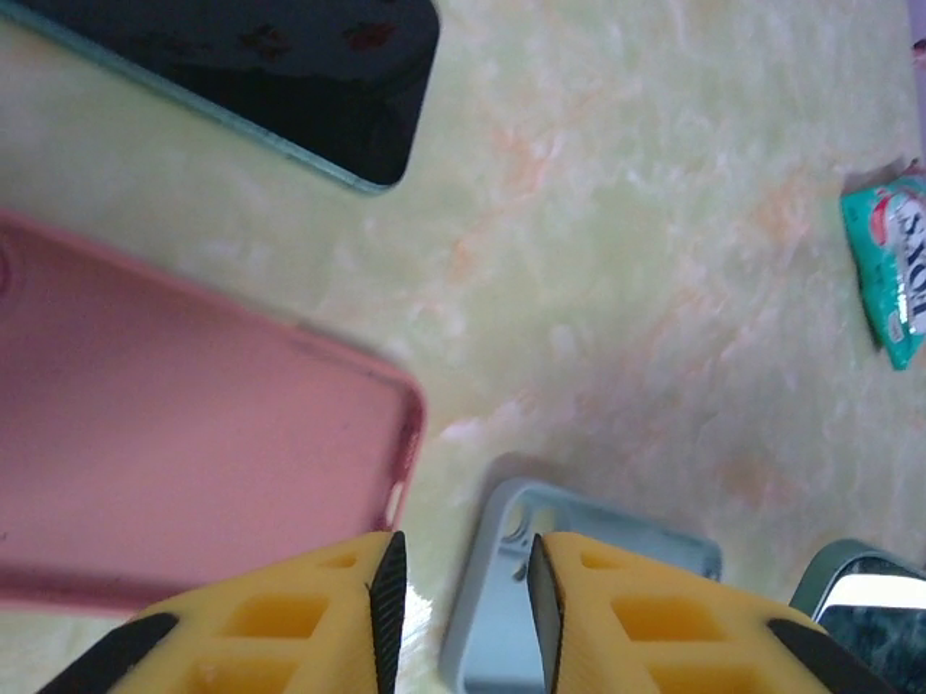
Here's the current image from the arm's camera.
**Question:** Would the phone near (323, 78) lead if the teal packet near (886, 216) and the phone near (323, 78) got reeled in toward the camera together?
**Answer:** Yes

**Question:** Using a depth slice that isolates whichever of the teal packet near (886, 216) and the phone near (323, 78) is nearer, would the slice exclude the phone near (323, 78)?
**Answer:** No

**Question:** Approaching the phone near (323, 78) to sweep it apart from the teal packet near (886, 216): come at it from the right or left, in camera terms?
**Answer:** Right

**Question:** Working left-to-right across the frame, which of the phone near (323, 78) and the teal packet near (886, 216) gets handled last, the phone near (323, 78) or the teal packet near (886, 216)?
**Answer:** The teal packet

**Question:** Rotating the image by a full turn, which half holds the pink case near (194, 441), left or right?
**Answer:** Left

